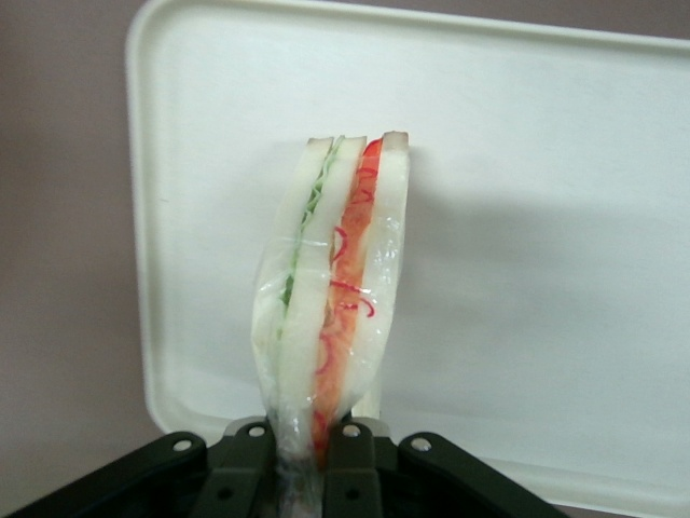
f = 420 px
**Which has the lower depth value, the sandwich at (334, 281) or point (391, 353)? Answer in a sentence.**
Of the sandwich at (334, 281) and point (391, 353), the lower depth value goes to the sandwich at (334, 281).

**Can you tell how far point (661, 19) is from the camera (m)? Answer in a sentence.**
Point (661, 19) is at a depth of 0.185 metres.

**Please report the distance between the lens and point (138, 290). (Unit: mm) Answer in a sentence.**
Point (138, 290) sits 257 millimetres from the camera.

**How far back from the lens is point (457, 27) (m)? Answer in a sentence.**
From the lens, point (457, 27) is about 0.192 metres away.

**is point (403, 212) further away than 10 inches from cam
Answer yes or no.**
no

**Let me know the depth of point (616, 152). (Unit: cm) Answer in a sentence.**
Point (616, 152) sits 20.3 centimetres from the camera.

